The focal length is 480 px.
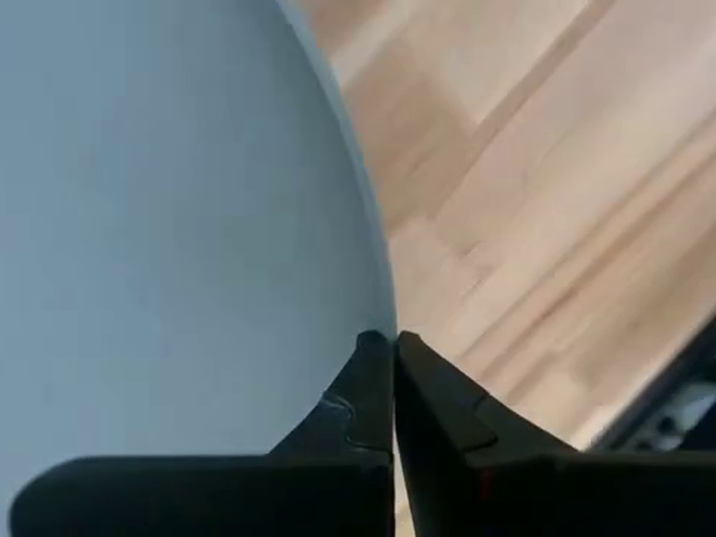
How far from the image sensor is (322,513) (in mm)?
36

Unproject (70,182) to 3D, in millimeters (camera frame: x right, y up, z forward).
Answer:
(-89, 27, 147)

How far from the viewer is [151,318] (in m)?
0.158

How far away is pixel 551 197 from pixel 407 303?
67 millimetres

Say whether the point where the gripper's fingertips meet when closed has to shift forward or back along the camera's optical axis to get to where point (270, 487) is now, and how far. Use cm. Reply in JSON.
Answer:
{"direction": "back", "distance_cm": 7.4}

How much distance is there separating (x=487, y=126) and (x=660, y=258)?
96 mm

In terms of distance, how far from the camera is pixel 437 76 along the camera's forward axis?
0.163 m

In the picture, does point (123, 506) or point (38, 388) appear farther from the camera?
point (38, 388)

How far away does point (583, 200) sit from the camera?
187mm

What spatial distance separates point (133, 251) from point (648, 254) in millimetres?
196

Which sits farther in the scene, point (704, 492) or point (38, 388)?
point (38, 388)

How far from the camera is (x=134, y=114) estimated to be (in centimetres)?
14.1

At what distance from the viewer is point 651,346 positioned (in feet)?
0.691

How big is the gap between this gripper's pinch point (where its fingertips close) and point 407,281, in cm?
7.1

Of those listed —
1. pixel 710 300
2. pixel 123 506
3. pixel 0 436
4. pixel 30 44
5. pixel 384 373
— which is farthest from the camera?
pixel 710 300

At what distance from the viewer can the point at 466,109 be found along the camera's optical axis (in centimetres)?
16.8

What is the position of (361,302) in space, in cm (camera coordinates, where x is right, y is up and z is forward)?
(0.1, -1.0, 13.9)

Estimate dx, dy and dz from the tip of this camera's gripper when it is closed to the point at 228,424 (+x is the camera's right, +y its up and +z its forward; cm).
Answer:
(-4.9, -3.0, 4.5)

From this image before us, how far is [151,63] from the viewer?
13.6 cm

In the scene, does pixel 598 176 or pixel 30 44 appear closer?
pixel 30 44

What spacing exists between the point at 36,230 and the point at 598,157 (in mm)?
198

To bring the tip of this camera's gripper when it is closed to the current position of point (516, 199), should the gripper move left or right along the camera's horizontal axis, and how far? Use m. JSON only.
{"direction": "right", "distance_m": 0.052}

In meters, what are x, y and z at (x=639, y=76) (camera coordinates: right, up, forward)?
(0.104, 0.071, 0.180)

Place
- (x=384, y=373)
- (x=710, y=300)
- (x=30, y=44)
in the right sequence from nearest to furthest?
(x=384, y=373) < (x=30, y=44) < (x=710, y=300)

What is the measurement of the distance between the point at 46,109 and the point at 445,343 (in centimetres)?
15.5

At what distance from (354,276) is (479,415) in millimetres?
76

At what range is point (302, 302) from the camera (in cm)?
14.5
